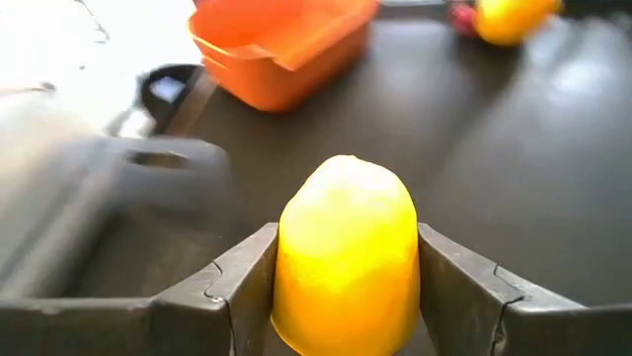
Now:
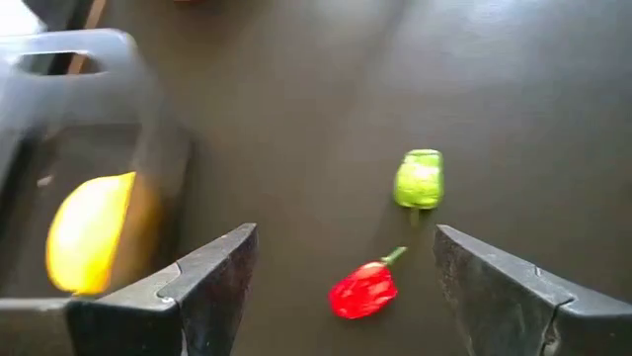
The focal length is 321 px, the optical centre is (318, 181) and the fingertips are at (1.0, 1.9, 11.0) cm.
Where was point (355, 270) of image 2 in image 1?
out of view
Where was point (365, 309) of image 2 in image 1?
out of view
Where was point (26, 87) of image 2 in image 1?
[130, 173]
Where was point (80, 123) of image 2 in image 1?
[160, 204]
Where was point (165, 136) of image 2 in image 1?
[224, 226]
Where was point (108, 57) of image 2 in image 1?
[198, 161]
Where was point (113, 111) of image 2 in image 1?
[187, 199]
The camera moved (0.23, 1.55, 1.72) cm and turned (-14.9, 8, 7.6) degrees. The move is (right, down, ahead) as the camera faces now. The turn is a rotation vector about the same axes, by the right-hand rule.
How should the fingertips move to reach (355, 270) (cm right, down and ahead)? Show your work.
Match in image 1: out of view, so can't triangulate
Estimated depth ≈ 19.0 cm
Right of the camera = (x − centre x) × depth ÷ focal length = (355 − 318) × 19.0 ÷ 321 = 2.2 cm
Down from the camera = (y − centre y) × depth ÷ focal length = (270 − 181) × 19.0 ÷ 321 = 5.3 cm
From the fingertips = (right, down, depth) − fingertips = (2.2, 5.3, 19.0) − (1.0, 1.9, 11.0) = (1.2, 3.4, 8.0) cm
Between the fingers? no
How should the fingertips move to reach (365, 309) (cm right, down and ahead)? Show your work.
Match in image 1: out of view, so can't triangulate
Estimated depth ≈ 17.6 cm
Right of the camera = (x − centre x) × depth ÷ focal length = (365 − 318) × 17.6 ÷ 321 = 2.6 cm
Down from the camera = (y − centre y) × depth ÷ focal length = (309 − 181) × 17.6 ÷ 321 = 7.0 cm
From the fingertips = (right, down, depth) − fingertips = (2.6, 7.0, 17.6) − (1.0, 1.9, 11.0) = (1.6, 5.1, 6.6) cm
Between the fingers? no
